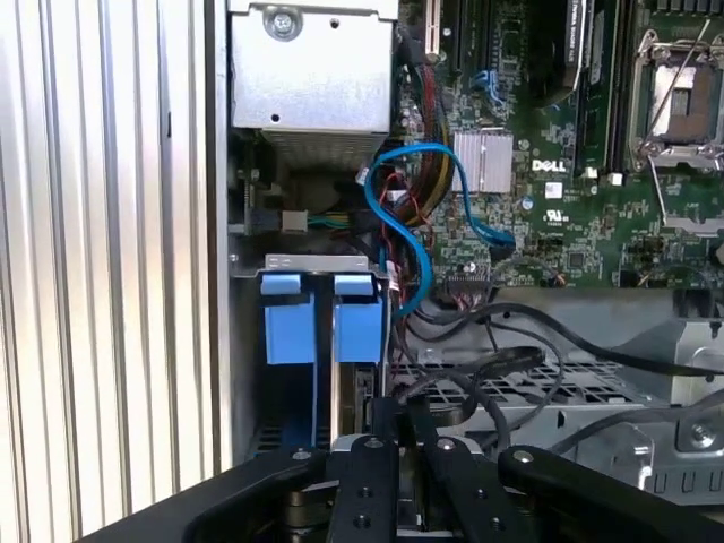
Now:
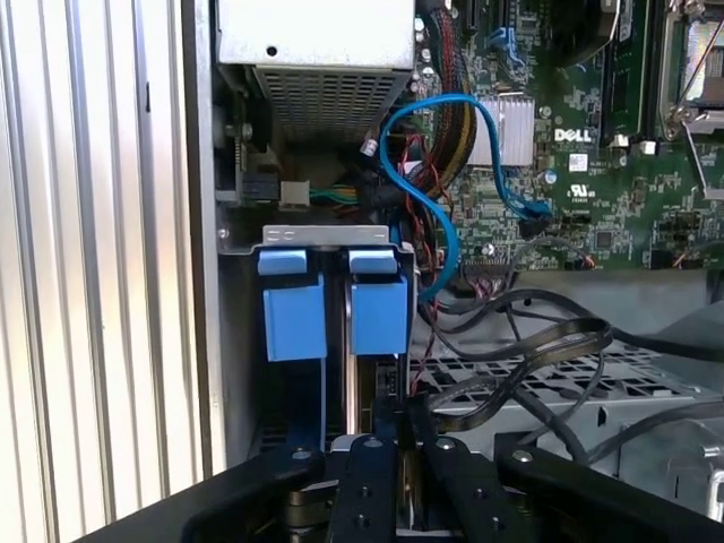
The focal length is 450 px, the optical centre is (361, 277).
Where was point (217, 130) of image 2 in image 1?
[230, 175]
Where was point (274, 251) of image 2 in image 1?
[274, 275]
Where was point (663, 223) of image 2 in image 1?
[631, 246]
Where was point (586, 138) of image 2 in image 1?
[561, 168]
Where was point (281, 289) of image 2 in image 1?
[279, 306]
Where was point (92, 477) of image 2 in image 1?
[111, 462]
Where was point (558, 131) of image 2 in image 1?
[535, 162]
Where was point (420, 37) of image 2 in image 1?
[409, 80]
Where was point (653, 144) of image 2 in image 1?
[620, 176]
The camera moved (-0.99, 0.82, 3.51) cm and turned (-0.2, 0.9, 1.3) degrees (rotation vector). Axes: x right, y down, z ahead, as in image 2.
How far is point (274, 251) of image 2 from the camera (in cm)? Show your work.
In image 1: (274, 275)
Lens distortion: small
Corrected for the turn = (274, 275) rotated by (0.2, -0.9, -1.3) degrees = (267, 275)
Parallax in y = 275 - 251 = 24 px
Pixels from centre = 275 - 277 = -2 px
Depth = (focal length * move down - pixels from centre * move ahead) / parallax = (450 * 0.82 - (-2) * 3.51) / 24 = (369 - (-7.02)) / 24 = 376.02 / 24 = 15.7 cm
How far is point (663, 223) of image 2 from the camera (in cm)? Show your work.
In image 1: (631, 246)
Lens distortion: small
Corrected for the turn = (631, 246) rotated by (0.2, -0.9, -1.3) degrees = (621, 239)
Parallax in x = 621 - 663 = -42 px
Pixels from centre = 621 - 361 = 260 px
Depth = (focal length * move right - pixels from centre * move ahead) / parallax = (450 * (-0.99) - 260 * 3.51) / (-42) = (-445.5 - 912.6) / (-42) = -1358.1 / (-42) = 32.3 cm
